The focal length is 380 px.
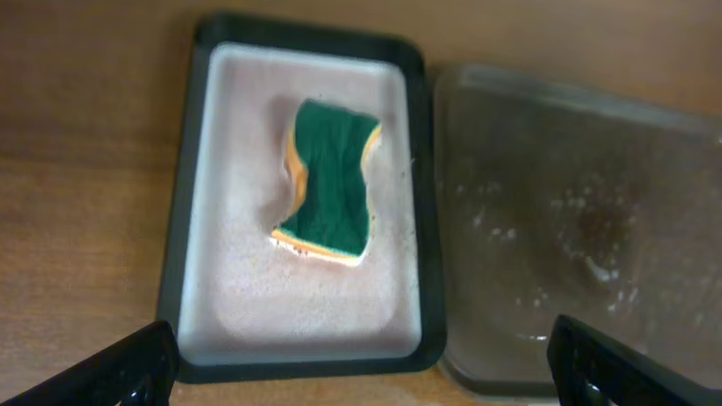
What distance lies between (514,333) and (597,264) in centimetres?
11.3

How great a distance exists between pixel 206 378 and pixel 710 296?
46.5cm

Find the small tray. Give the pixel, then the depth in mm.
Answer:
(192,228), 275 mm

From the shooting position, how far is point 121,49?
312mm

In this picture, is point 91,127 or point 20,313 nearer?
point 20,313

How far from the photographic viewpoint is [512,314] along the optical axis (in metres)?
0.316

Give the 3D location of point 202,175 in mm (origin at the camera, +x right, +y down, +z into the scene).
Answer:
(-121, -21, 289)

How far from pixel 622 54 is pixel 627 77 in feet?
0.110

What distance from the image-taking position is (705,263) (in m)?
0.377

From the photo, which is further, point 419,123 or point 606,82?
point 606,82

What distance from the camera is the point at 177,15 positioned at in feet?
1.093

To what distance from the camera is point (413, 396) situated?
28.0 cm

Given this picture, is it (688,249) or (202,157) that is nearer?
(202,157)

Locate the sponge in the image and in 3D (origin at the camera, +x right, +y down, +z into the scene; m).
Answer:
(330, 180), at (-0.023, -0.016, 0.283)

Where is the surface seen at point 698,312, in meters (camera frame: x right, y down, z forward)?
(0.328, 0.106, 0.358)

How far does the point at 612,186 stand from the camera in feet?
1.249

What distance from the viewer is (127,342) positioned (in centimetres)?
8.0

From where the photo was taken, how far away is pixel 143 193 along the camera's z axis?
28.1cm

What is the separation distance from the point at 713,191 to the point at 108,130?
1.965 feet
